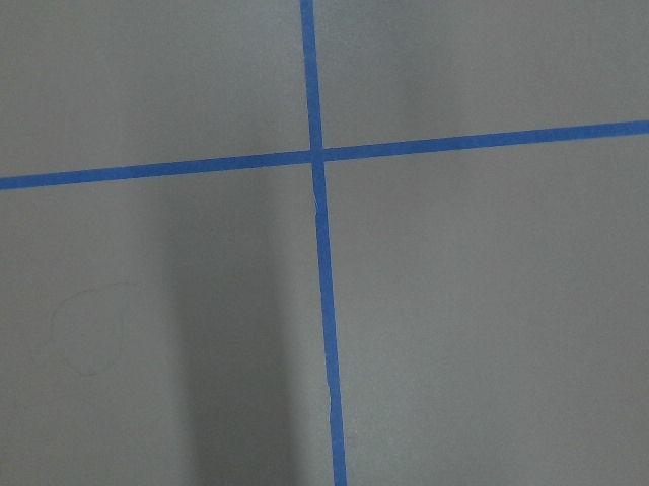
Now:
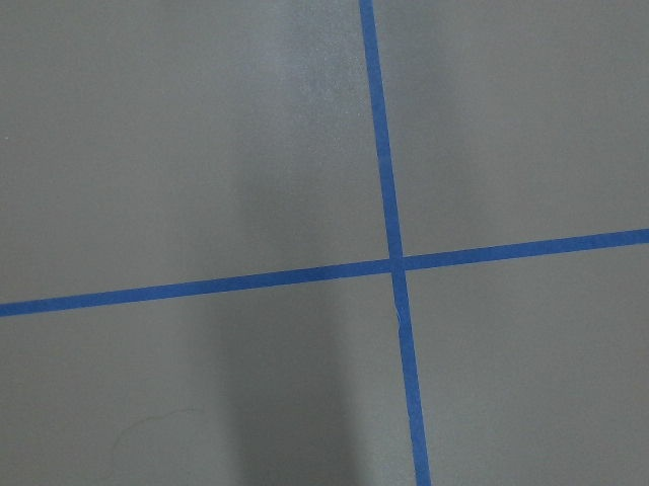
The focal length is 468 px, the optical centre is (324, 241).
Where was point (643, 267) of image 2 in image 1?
[536, 165]
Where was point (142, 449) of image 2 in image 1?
[81, 316]
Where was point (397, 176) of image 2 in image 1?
[321, 73]
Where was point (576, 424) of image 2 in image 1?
[466, 301]
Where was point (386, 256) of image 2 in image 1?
[307, 147]
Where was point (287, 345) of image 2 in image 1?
[214, 226]
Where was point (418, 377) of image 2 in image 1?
[331, 257]
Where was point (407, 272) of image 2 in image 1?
[325, 163]
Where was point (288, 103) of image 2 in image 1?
out of view
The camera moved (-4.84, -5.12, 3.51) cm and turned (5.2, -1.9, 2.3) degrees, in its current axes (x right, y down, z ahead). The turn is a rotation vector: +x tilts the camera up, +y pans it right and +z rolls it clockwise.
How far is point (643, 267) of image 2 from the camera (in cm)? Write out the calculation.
Same point in image 1: (536, 165)
Lens distortion: small
Without the rotation = (536, 165) rotated by (-5.2, 1.9, -2.3) degrees = (550, 198)
Parallax in x = 550 - 643 = -93 px
Pixels from centre = 550 - 324 = 226 px
Depth = (focal length * move right - pixels from centre * move ahead) / parallax = (468 * (-4.84) - 226 * 3.51) / (-93) = (-2265.12 - 793.26) / (-93) = -3058.38 / (-93) = 32.9 cm
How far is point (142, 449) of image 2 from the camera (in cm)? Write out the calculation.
Same point in image 1: (81, 316)
Lens distortion: small
Without the rotation = (81, 316) rotated by (-5.2, 1.9, -2.3) degrees = (100, 368)
Parallax in y = 368 - 449 = -81 px
Pixels from centre = 368 - 241 = 127 px
Depth = (focal length * move down - pixels from centre * move ahead) / parallax = (468 * (-5.12) - 127 * 3.51) / (-81) = (-2396.16 - 445.77) / (-81) = -2841.93 / (-81) = 35.1 cm
